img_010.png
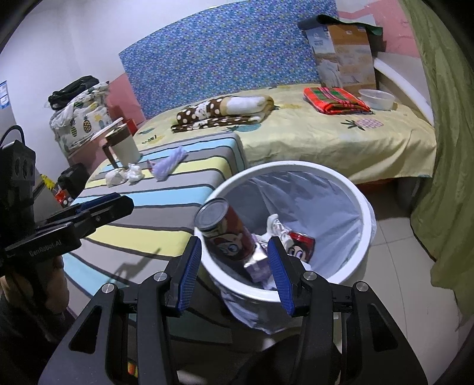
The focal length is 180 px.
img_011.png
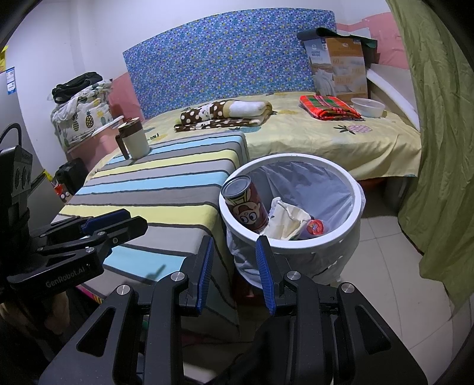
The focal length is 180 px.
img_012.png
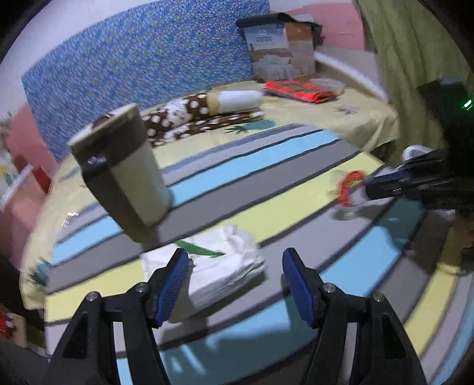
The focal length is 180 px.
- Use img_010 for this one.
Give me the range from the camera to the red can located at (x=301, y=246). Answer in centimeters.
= 28.6
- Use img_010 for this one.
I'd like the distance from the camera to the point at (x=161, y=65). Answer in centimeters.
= 120.7
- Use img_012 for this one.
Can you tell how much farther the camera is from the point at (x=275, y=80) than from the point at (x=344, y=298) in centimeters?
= 99.6
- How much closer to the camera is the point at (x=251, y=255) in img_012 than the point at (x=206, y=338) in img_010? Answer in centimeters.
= 12.7
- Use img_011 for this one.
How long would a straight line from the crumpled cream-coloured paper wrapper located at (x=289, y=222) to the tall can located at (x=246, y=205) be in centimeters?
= 7.8
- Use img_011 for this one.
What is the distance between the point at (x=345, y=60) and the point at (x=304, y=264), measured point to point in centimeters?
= 125.8
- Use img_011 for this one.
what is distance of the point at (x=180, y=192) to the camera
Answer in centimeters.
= 35.6
